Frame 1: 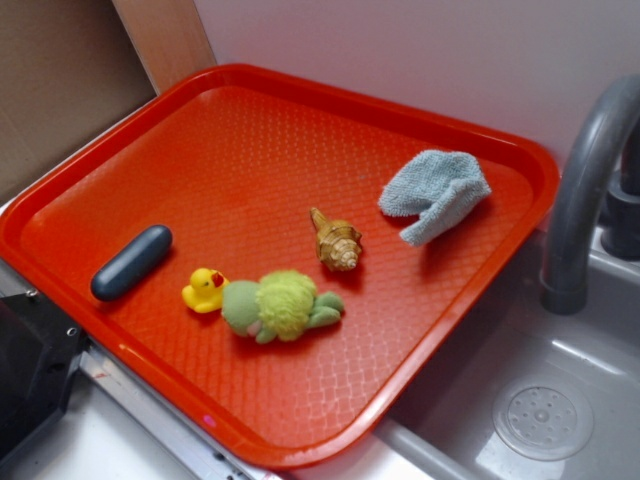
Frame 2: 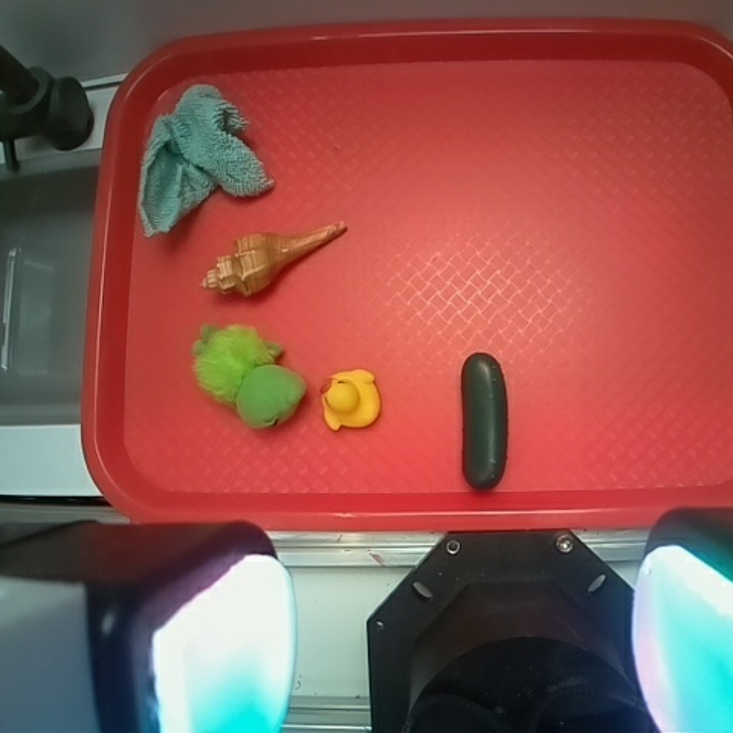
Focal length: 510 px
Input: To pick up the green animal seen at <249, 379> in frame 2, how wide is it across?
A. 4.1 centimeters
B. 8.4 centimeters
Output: A.
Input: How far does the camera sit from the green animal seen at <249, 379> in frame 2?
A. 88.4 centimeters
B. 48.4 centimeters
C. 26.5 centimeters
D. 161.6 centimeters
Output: C.
